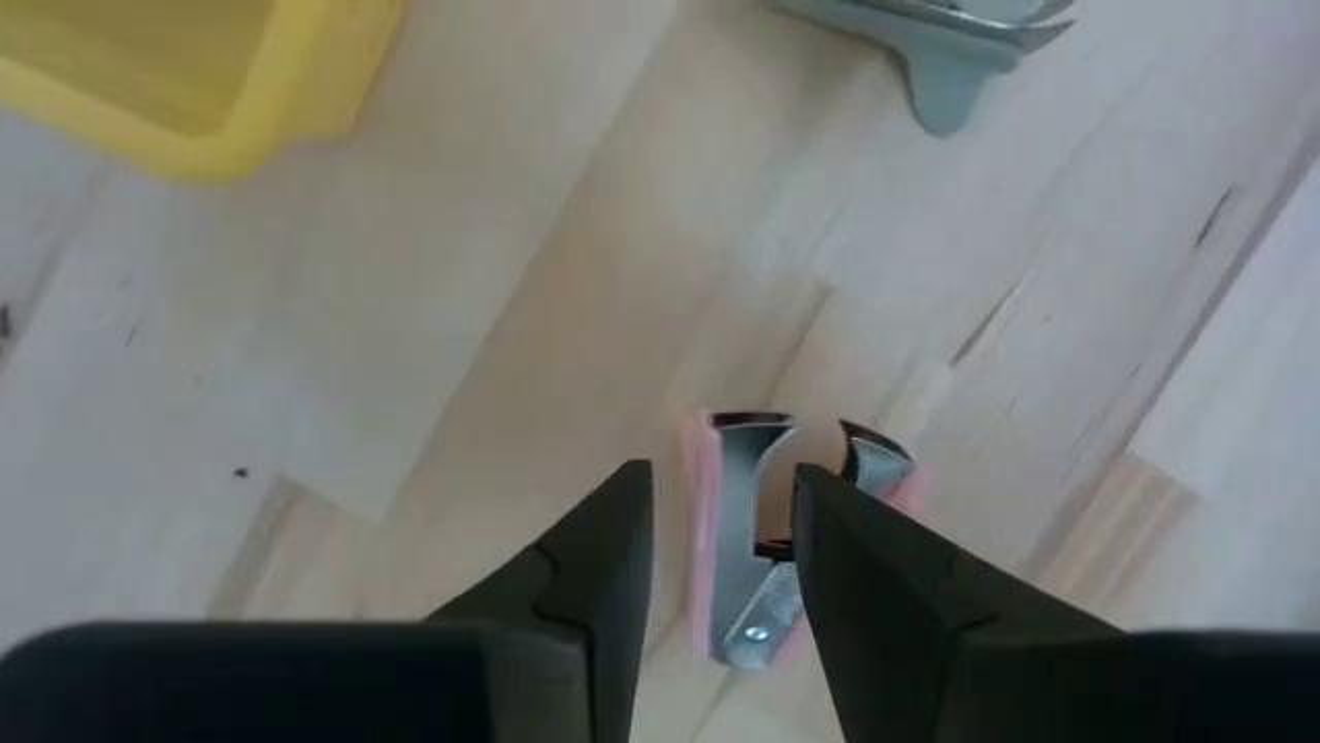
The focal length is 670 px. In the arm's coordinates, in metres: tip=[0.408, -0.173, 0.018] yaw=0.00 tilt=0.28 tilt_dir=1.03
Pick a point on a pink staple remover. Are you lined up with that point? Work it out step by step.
Pink staple remover: at (737, 545)
Where the gripper would land: (698, 457)
Offset right in the image ≈ 0.009 m
Offset up in the image ≈ -0.019 m
Image right, in the arm's axes = (cos(yaw), sin(yaw)) = (cos(0.00), sin(0.00)) = (1.000, 0.000)
Image up, in the arm's axes = (-sin(yaw), cos(yaw)) = (0.000, 1.000)
Move = offset right * image right + offset up * image up = 0.009 * (1.000, 0.000) + (-0.019) * (0.000, 1.000) = (0.009, -0.019) m
New position = tip + move = (0.408, -0.173) + (0.009, -0.019) = (0.417, -0.192) m
Length of the move = sqrt(0.009^2 + (-0.019)^2) = 0.021 m
Lined up (within 0.02 m)? 0.021 >= 0.02, so no
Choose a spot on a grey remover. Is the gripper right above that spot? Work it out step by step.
Grey remover: at (939, 40)
Where the gripper would land: (698, 457)
Offset right in the image ≈ 0.044 m
Offset up in the image ≈ 0.078 m
Image right, in the arm's axes = (cos(yaw), sin(yaw)) = (cos(0.00), sin(0.00)) = (1.000, 0.000)
Image up, in the arm's axes = (-sin(yaw), cos(yaw)) = (0.000, 1.000)
Move = offset right * image right + offset up * image up = 0.044 * (1.000, 0.000) + 0.078 * (0.000, 1.000) = (0.044, 0.078) m
New position = tip + move = (0.408, -0.173) + (0.044, 0.078) = (0.452, -0.095) m
Length of the move = sqrt(0.044^2 + 0.078^2) = 0.090 m
Lined up (within 0.02 m)? 0.090 >= 0.02, so no
